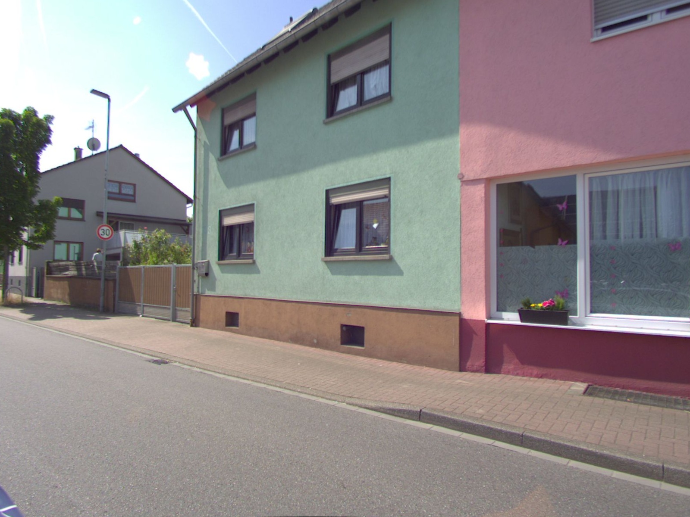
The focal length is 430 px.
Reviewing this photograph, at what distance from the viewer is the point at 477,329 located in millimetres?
6237

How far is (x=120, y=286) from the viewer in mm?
15266

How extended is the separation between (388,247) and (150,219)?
27.1m

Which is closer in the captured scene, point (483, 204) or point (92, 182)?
point (483, 204)

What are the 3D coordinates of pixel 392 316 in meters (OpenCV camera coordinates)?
(0.77, 0.92, 7.15)

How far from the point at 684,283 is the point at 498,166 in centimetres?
249

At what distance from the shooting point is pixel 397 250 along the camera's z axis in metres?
7.15

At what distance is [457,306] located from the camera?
21.1 feet

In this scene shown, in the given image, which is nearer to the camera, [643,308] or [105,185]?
[643,308]

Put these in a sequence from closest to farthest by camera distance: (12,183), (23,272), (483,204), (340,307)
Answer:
1. (483,204)
2. (340,307)
3. (12,183)
4. (23,272)

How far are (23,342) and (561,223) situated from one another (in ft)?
36.2

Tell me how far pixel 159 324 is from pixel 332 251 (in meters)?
7.32

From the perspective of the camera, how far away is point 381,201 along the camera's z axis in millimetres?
7920

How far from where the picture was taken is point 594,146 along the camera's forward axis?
549 cm

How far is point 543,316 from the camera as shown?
5789mm

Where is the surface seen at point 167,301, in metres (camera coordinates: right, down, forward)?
(-5.43, 1.28, 12.79)

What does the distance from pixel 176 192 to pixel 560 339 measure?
30.8 m

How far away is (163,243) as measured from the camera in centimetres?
1818

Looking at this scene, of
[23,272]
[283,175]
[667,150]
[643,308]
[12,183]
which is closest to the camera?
[667,150]

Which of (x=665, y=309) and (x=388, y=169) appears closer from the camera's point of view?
(x=665, y=309)

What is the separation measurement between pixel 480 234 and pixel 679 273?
7.30 feet

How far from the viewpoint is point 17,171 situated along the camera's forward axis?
17264 mm

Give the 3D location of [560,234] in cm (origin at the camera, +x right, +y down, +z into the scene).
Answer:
(329, -36, 687)
